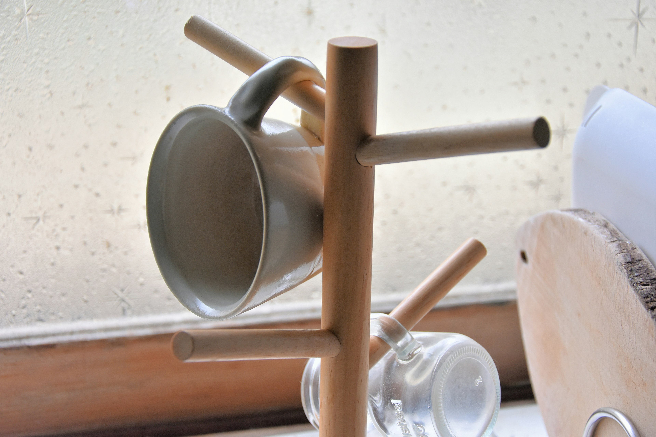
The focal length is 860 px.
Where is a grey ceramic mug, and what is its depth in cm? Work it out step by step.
Pixel: (237, 198)
Endpoints: (211, 318), (272, 60)
Size in the image = √((272 − 211)² + (318 − 60)²) = 265 px
True size ≈ 11.6 cm
Distance = focal length × true size / size in the image = 860 × 11.6 / 265 = 37.6 cm
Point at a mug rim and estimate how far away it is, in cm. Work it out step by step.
Pixel: (157, 213)
Endpoints: (189, 107), (203, 317)
Size in the image = √((203 − 189)² + (317 − 107)²) = 210 px
True size ≈ 9.2 cm
Distance = focal length × true size / size in the image = 860 × 9.2 / 210 = 37.7 cm
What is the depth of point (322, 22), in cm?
54.1
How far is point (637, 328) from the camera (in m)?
0.396
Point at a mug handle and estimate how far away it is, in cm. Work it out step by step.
Pixel: (270, 88)
Endpoints: (229, 114), (309, 61)
Size in the image = √((309 − 229)² + (114 − 61)²) = 96 px
True size ≈ 3.9 cm
Distance = focal length × true size / size in the image = 860 × 3.9 / 96 = 34.9 cm
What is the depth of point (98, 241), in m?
0.549
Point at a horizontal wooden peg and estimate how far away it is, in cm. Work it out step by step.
Pixel: (455, 141)
Endpoints: (355, 153), (549, 131)
Size in the image = √((549 − 355)² + (153 − 131)²) = 195 px
True size ≈ 7.5 cm
Distance = focal length × true size / size in the image = 860 × 7.5 / 195 = 33.1 cm
